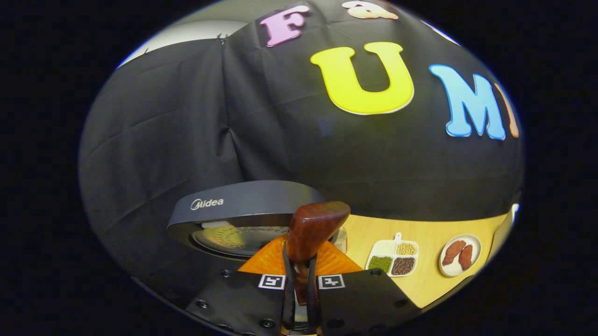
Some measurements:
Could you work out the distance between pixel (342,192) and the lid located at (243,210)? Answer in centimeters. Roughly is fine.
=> ~54 cm
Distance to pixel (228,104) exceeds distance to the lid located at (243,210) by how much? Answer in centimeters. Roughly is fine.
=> ~54 cm
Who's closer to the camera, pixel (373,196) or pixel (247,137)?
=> Pixel (373,196)
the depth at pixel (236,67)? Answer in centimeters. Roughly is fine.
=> ~54 cm
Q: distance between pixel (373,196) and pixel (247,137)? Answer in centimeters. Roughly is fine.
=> ~63 cm
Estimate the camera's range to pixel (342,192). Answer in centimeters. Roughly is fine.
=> ~58 cm
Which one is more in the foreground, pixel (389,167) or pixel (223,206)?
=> Pixel (223,206)
